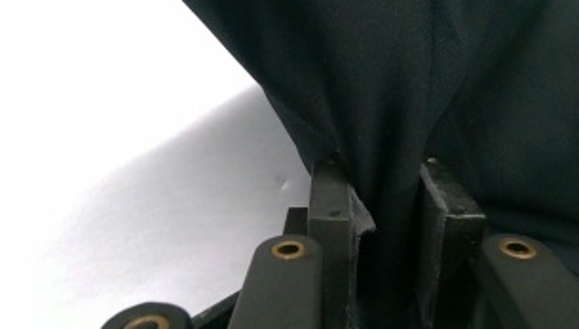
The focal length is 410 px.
Prompt: Out of point (149, 223) and point (367, 44), which is closer in? Use a full sentence.
Response: For point (149, 223) versus point (367, 44), closer to the camera is point (367, 44).

Prompt: Which has the lower depth value, point (54, 71) or point (513, 65)? Use a full sentence.
Response: When point (54, 71) and point (513, 65) are compared by distance to the camera, the closer is point (513, 65).

Prompt: Point (494, 16) further away than point (16, 295)? Answer yes or no.
Response: no

